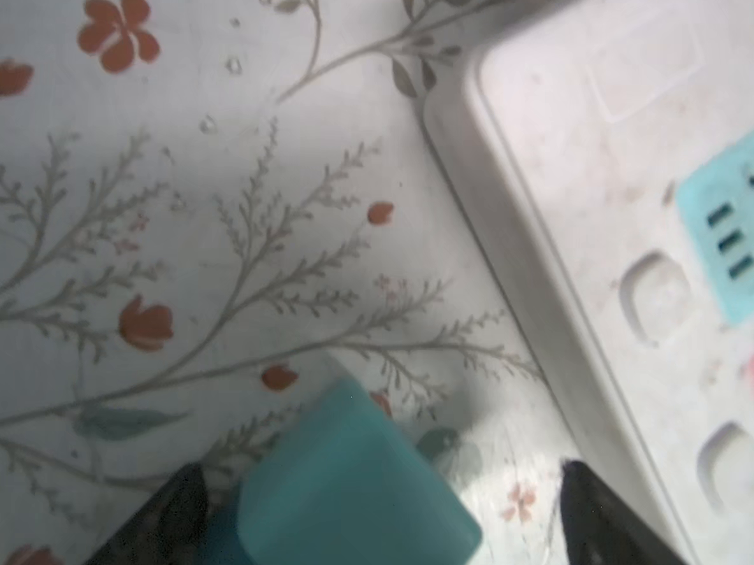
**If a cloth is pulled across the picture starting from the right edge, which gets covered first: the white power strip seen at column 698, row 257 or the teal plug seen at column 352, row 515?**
the white power strip

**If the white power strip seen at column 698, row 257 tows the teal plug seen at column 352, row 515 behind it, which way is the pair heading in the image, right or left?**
right

